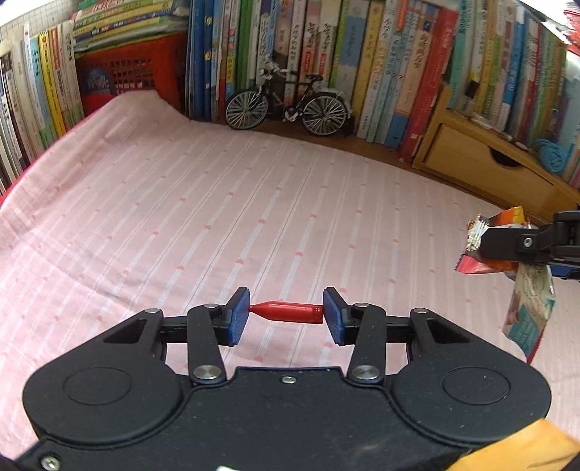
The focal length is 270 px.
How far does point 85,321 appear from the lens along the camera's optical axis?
0.554 ft

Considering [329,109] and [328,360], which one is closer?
[328,360]

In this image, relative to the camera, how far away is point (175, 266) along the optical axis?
21.5 cm

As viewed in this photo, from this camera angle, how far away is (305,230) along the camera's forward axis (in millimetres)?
254

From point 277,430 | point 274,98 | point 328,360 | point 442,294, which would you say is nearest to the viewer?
point 277,430

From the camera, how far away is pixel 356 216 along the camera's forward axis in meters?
0.273

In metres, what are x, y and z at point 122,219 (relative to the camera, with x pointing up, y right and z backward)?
(0.010, -0.169, -0.240)

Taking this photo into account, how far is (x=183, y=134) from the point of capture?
345 millimetres

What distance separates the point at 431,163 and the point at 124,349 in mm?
392

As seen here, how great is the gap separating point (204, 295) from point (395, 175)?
0.270 meters

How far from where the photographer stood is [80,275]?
194 millimetres

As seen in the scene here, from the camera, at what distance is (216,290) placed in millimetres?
206

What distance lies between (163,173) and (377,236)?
0.247 m

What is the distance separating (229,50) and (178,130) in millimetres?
135

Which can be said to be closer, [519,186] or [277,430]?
[277,430]

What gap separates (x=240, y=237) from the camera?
0.242 meters

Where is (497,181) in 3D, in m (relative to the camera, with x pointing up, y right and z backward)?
(0.070, 0.309, -0.309)

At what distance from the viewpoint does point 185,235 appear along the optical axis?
236 millimetres

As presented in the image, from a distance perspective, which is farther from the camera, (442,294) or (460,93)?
(460,93)

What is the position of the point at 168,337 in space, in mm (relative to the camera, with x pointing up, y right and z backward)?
(-41, -45, -88)

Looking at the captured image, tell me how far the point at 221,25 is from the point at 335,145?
0.769 feet

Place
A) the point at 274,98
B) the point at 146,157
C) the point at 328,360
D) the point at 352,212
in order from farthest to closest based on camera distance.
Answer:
the point at 274,98 → the point at 146,157 → the point at 352,212 → the point at 328,360

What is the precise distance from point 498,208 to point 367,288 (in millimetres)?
278
